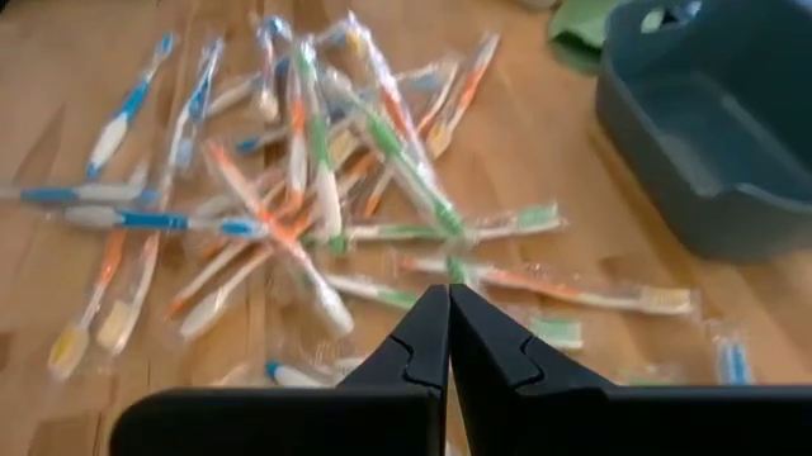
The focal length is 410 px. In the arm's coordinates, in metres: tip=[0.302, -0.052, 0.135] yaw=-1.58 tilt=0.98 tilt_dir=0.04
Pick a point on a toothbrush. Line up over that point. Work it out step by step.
Toothbrush: at (117, 127)
Where the gripper would land: (452, 413)
Offset right in the image ≈ -0.284 m
Offset up in the image ≈ 0.233 m
Image right, in the arm's axes = (cos(yaw), sin(yaw)) = (cos(-1.58), sin(-1.58)) = (-0.009, -1.000)
Image up, in the arm's axes = (-sin(yaw), cos(yaw)) = (1.000, -0.009)
Move = offset right × image right + offset up × image up = -0.284 × (-0.009, -1.000) + 0.233 × (1.000, -0.009) = (0.236, 0.282) m
Target = tip + move = (0.302, -0.052) + (0.236, 0.282) = (0.538, 0.230) m
Length of the move = √(0.236² + 0.282²) = 0.368 m
Already lined up (within 0.02 m)? 0.368 ≥ 0.02, so no
